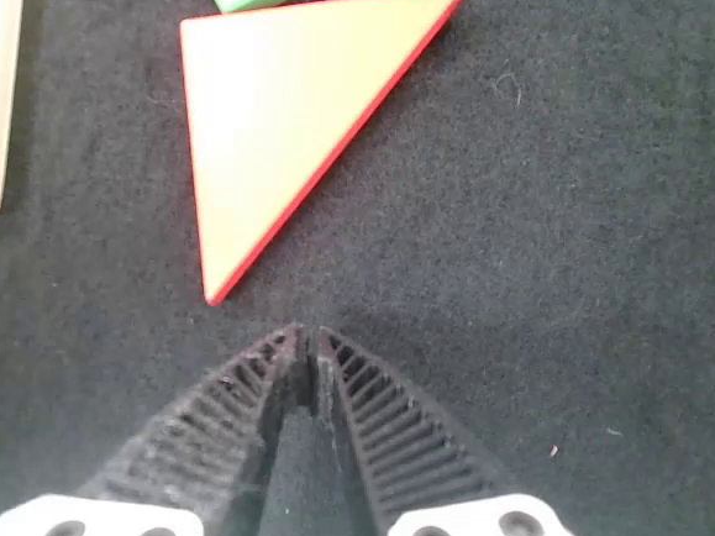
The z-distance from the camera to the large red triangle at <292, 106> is 13.0cm.
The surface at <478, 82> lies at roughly 13.9cm from the camera.
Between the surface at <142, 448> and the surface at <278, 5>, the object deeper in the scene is the surface at <278, 5>.
